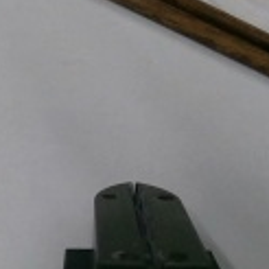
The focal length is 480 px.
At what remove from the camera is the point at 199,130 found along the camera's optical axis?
5.02 inches

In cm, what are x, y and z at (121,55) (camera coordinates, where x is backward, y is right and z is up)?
(-13.9, -0.4, 2.2)

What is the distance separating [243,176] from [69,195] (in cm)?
4.4

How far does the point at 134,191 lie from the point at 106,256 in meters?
0.031

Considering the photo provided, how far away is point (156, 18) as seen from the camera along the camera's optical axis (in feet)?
0.472

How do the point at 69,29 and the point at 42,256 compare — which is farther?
the point at 69,29

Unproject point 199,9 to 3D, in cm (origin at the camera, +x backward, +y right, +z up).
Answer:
(-14.3, 1.8, 3.5)

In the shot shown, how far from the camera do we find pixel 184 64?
0.452 ft

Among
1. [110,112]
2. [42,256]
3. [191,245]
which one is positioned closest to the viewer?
[191,245]

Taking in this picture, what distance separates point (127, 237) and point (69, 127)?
0.054 meters

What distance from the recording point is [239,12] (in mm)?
148

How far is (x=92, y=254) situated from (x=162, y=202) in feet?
0.057

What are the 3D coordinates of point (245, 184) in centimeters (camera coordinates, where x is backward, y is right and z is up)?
(-12.0, 2.7, -1.3)

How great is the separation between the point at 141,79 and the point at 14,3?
4.8cm

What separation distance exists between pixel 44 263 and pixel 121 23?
0.246 ft

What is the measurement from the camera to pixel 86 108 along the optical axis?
130mm

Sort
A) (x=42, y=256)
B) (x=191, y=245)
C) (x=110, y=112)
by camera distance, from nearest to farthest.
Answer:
(x=191, y=245)
(x=42, y=256)
(x=110, y=112)

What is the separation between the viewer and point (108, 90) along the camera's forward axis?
133mm

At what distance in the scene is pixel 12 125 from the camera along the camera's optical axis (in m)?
0.127

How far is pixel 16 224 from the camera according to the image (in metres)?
0.113

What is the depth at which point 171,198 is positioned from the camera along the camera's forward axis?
9.9cm

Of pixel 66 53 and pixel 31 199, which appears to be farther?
pixel 66 53
